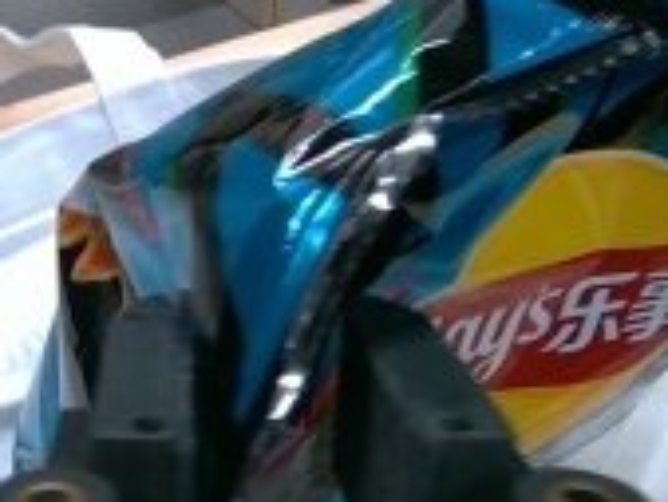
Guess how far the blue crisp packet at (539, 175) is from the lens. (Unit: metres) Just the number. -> 0.108
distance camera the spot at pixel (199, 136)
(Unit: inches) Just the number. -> 4.6
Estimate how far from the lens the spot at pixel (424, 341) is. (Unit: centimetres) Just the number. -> 9.4
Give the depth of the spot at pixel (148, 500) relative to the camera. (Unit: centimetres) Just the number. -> 7.4
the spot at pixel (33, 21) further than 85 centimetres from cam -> yes
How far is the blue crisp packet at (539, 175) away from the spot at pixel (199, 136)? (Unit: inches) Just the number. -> 1.7
